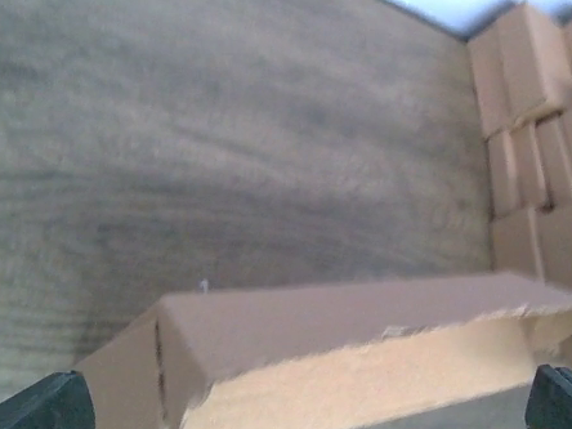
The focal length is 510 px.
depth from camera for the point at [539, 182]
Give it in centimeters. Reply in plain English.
The depth of the point at [539, 182] is 65.7cm.
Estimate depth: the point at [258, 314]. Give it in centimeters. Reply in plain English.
From where the picture was taken, the point at [258, 314] is about 21.7cm away.
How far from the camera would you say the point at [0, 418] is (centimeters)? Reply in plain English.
The distance from the camera to the point at [0, 418] is 7.4cm.
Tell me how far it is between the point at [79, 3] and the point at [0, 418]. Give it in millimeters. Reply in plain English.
The vector from the point at [79, 3] to the point at [0, 418] has a length of 464mm.
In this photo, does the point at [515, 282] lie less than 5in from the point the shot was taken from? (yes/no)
No.
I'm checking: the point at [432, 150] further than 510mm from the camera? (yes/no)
Yes.
